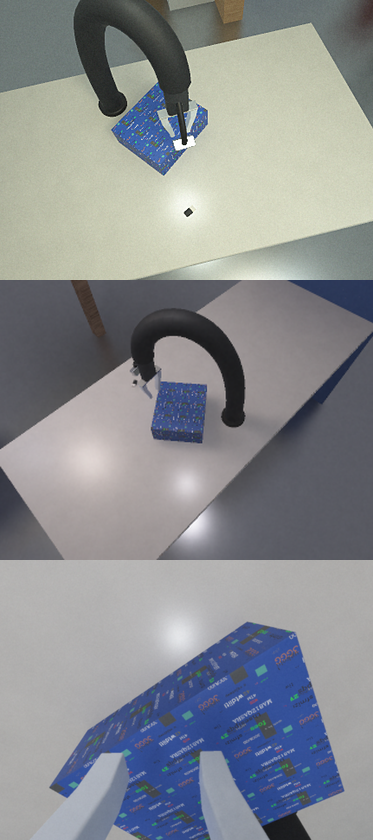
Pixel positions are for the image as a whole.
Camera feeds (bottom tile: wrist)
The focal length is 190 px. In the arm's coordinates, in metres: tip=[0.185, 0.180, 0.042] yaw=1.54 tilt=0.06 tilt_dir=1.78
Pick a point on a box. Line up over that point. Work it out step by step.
Box: pixel (226, 713)
Spot straight below the gripper: (168, 673)
Error right in the image ≈ 0.041 m
Error up in the image ≈ -0.003 m
Image right, in the arm's axes = (cos(yaw), sin(yaw)) = (cos(1.54), sin(1.54)) = (0.031, 1.000)
Image up, in the arm's axes = (-sin(yaw), cos(yaw)) = (-1.000, 0.031)
Move = error right × image right + error up × image up = 0.041 × (0.031, 1.000) + (-0.003) × (-1.000, 0.031) = (0.004, 0.041) m
Goal = tip + move = (0.185, 0.180) + (0.004, 0.041) = (0.189, 0.221) m
Distance to move = √(0.004² + 0.041²) = 0.041 m
Lined up before moving (within 0.02 m)? 0.041 ≥ 0.02, so no
